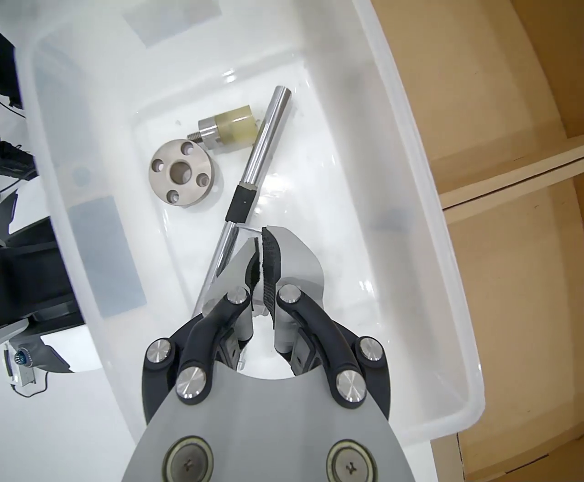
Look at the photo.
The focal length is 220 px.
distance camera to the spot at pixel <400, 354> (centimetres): 19.7
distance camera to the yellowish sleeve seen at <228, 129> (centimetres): 17.9
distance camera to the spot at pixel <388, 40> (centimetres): 18.0
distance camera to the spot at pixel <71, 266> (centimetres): 12.1
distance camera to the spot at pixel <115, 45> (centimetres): 19.5
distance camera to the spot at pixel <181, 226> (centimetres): 21.0
